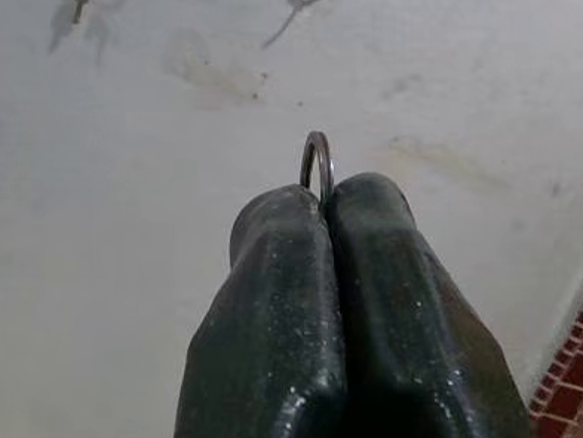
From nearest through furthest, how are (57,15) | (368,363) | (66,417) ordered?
1. (368,363)
2. (57,15)
3. (66,417)

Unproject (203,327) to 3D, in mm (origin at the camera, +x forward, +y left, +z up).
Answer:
(67, 10, -12)

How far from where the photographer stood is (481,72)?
2.243 feet

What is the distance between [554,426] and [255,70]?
618 mm

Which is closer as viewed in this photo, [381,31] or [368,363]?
[368,363]

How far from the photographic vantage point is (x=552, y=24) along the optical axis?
26.26 inches

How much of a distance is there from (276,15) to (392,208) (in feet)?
2.02

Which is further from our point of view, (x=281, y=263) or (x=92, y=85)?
(x=92, y=85)

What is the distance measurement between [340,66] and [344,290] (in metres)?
0.63

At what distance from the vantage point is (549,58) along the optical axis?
2.233ft

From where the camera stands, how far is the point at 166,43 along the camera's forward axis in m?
0.66

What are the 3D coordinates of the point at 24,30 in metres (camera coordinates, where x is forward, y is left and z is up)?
(0.654, 0.303, 0.213)

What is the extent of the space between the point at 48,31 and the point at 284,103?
11.00 inches

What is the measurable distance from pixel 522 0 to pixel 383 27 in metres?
0.16

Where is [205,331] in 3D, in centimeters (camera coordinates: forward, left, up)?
(6.6, 0.9, -1.2)

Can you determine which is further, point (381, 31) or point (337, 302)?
point (381, 31)

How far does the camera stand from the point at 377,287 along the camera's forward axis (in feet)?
0.22

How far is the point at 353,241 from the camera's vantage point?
0.08 m

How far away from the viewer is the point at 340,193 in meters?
0.09

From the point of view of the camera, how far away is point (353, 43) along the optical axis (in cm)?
66.8

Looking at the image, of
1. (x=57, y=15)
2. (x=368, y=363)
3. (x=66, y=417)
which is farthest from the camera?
(x=66, y=417)

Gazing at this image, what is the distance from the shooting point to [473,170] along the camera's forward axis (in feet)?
2.38
